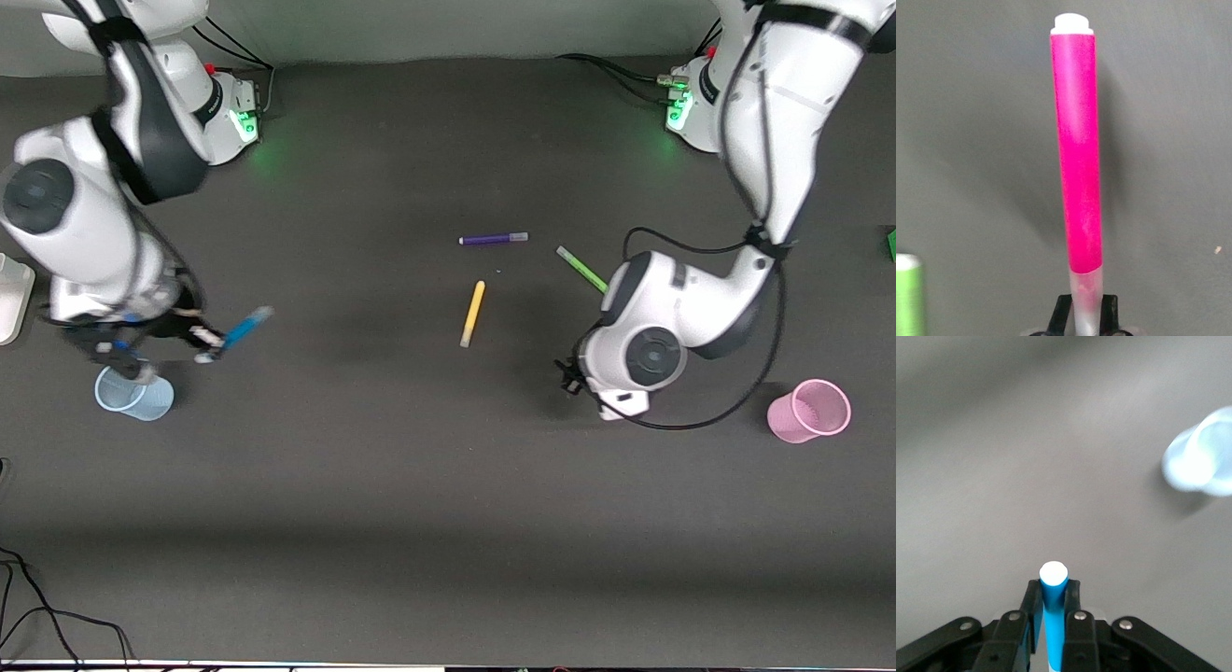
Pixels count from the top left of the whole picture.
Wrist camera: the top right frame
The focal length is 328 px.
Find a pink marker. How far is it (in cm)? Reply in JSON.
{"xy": [1077, 152], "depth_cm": 11.7}
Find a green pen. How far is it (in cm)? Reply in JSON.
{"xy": [905, 307], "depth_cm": 24.4}
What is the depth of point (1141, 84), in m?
0.155
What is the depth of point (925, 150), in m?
0.197
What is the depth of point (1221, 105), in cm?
15.1
